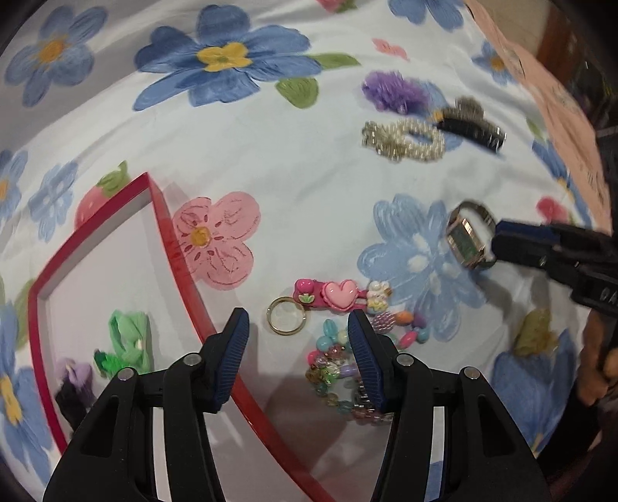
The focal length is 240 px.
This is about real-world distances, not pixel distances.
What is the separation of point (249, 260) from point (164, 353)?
0.086 metres

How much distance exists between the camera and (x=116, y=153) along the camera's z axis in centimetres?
18.8

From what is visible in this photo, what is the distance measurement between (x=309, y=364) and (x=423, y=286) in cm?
8.9

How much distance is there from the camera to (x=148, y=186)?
0.544 ft

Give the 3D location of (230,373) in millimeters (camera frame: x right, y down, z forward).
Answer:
(-27, 47, 83)

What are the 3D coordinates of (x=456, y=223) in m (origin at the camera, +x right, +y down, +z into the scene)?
(0.119, -0.023, 0.149)

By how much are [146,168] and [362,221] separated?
197mm

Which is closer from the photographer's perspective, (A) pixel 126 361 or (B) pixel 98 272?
(A) pixel 126 361

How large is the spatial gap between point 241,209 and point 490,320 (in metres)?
0.203

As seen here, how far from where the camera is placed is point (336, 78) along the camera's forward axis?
9.43 inches

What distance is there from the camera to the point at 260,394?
120mm

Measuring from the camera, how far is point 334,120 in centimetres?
20.3

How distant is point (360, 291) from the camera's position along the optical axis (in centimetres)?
14.1

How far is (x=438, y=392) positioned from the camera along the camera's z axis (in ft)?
0.201

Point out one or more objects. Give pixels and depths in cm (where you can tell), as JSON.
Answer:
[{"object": "red tray", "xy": [174, 251], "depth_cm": 14.1}, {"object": "gold ring", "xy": [286, 319]}, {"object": "beaded bracelets", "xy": [348, 367]}]

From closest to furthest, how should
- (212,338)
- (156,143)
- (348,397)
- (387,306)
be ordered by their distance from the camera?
1. (212,338)
2. (348,397)
3. (387,306)
4. (156,143)

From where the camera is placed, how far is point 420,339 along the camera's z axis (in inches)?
5.08

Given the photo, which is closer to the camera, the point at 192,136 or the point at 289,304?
the point at 289,304
